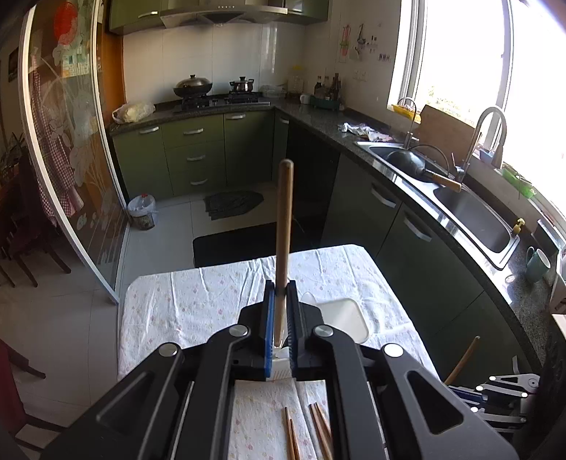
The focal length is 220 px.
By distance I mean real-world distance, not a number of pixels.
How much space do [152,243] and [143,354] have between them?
53.44 inches

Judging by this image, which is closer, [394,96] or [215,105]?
[394,96]

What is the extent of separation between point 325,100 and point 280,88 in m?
0.605

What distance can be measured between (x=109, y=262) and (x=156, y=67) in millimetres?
1660

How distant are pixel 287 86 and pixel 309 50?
46.7 cm

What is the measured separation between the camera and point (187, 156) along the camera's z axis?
1.554m

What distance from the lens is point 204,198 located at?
1892 mm

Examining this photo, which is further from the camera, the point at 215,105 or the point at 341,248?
the point at 215,105

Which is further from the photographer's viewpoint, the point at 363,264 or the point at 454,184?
the point at 454,184

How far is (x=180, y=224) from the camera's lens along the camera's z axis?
1.624 m

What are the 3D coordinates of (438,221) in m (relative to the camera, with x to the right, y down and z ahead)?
(0.457, -0.026, 0.541)

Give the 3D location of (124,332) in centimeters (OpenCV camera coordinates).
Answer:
(-31.3, 20.3, 32.4)

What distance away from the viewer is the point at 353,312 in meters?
0.256

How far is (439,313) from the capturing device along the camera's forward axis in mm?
562

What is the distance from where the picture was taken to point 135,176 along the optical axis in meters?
1.464

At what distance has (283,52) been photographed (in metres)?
1.687

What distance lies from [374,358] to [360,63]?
72.26 inches

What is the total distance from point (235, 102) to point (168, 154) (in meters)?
0.665

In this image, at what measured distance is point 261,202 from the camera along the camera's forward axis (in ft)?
6.222

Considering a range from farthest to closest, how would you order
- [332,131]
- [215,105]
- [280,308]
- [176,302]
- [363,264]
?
[215,105]
[332,131]
[363,264]
[176,302]
[280,308]

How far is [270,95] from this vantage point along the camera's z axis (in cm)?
186.1

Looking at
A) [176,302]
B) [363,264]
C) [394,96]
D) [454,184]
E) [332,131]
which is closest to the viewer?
[176,302]

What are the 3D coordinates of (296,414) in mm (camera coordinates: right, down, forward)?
(23, 290, 264)
